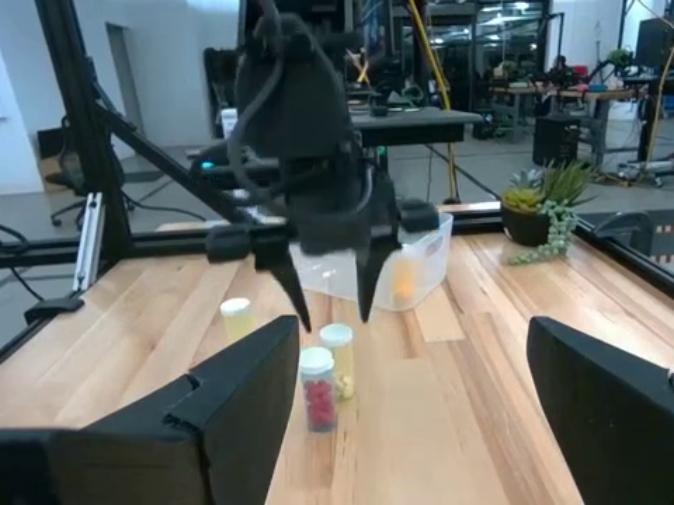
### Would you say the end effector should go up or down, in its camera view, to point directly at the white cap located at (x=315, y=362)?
down

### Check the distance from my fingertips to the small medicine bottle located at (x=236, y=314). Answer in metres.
0.339

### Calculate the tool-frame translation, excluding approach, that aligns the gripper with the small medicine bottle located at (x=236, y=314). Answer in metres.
0.138 left and 0.141 down

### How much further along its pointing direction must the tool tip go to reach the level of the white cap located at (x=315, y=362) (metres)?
0.191

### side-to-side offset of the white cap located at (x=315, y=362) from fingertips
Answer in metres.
0.055 left

